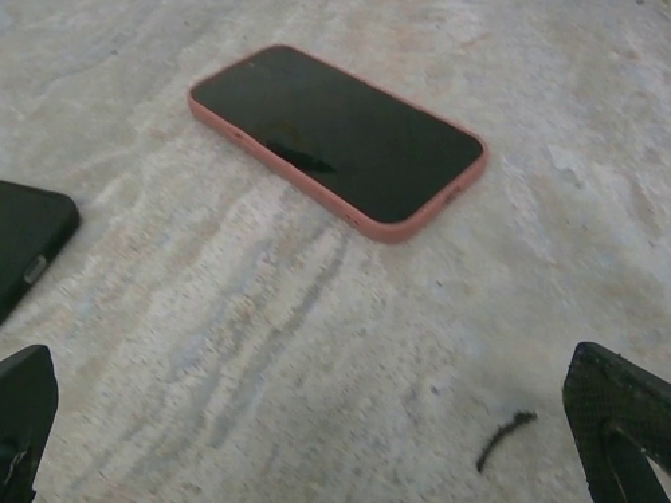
From the wrist camera, does the phone show up left or right of the gripper?
Options: right | left
right
If we only count the gripper's forward direction, how far is the phone from the fingertips?
Options: 404 mm | 252 mm | 158 mm
158 mm
